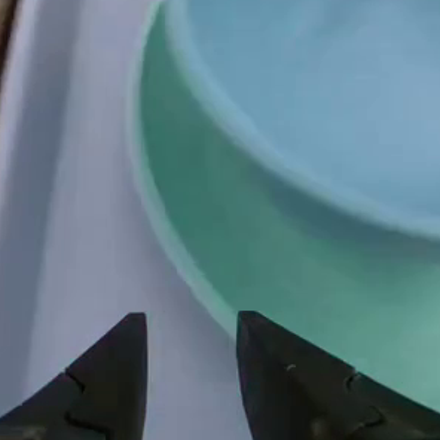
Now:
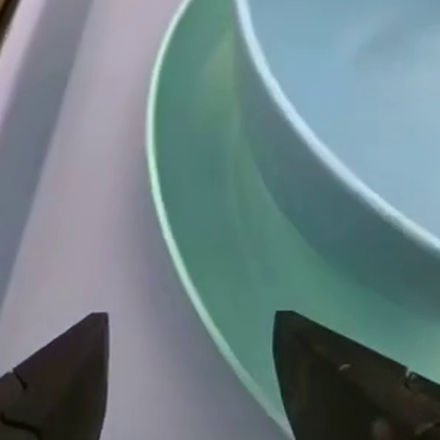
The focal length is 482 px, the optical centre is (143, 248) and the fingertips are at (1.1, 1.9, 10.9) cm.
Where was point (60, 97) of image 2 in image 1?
[62, 110]
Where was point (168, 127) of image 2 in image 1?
[155, 133]
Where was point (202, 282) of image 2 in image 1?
[207, 265]
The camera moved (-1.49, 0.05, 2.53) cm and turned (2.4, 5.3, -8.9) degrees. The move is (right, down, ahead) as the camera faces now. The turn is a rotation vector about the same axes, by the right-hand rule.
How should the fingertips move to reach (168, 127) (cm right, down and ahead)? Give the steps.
Match in image 1: (155, 133)
Lens distortion: small
With the camera's turn undone = (155, 133) rotated by (-2.4, -5.3, 8.9) degrees = (127, 154)
Shift in x = 127 - 168 = -41 px
Pixels from centre = 127 - 143 = -16 px
Depth = (focal length * move right - pixels from centre * move ahead) / shift = (482 * (-1.49) - (-16) * 2.53) / (-41) = (-718.18 - (-40.48)) / (-41) = -677.7 / (-41) = 16.5 cm
Right of the camera = (x - centre x) * depth / focal length = (168 - 143) * 16.5 / 482 = 0.9 cm
Down from the camera = (y - centre y) * depth / focal length = (127 - 248) * 16.5 / 482 = -4.1 cm
Offset = (right, down, depth) - fingertips = (0.9, -4.1, 16.5) - (1.1, 1.9, 10.9) = (-0.2, -6.0, 5.6) cm
Is that point where the fingertips would close? no
